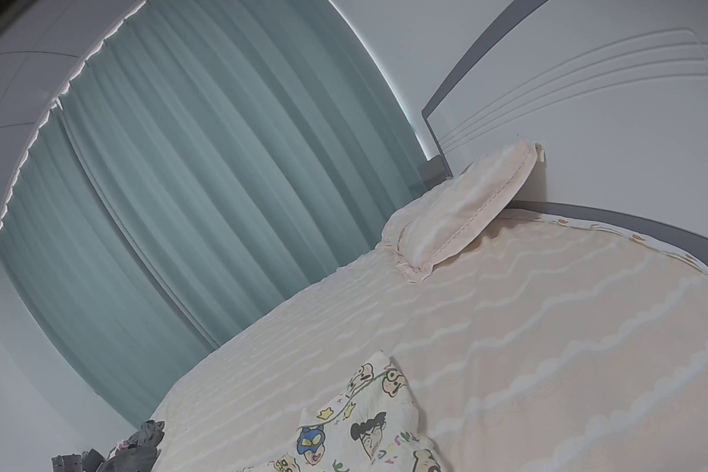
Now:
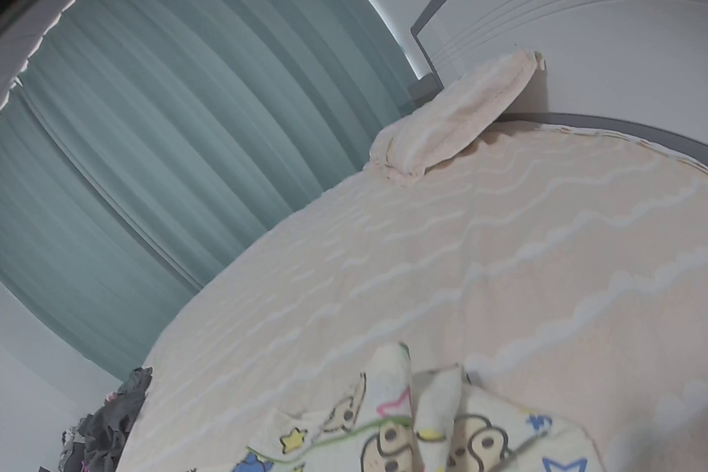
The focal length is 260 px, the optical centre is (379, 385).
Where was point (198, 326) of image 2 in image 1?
[214, 393]
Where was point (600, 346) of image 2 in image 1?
out of view
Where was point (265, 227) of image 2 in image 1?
[283, 297]
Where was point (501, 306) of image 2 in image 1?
[495, 444]
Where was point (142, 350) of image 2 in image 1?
[156, 399]
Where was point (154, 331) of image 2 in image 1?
[167, 381]
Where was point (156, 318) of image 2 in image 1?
[170, 369]
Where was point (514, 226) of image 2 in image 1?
[512, 351]
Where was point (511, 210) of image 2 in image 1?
[510, 330]
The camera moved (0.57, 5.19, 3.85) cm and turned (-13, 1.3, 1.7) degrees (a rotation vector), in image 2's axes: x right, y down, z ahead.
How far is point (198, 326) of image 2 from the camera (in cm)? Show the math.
Same point in image 1: (214, 393)
Lens distortion: too large to triangulate
Depth by eye ≈ 66.5 cm
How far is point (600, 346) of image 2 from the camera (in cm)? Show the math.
Same point in image 1: out of view, so can't triangulate
Depth by eye ≈ 11.4 cm
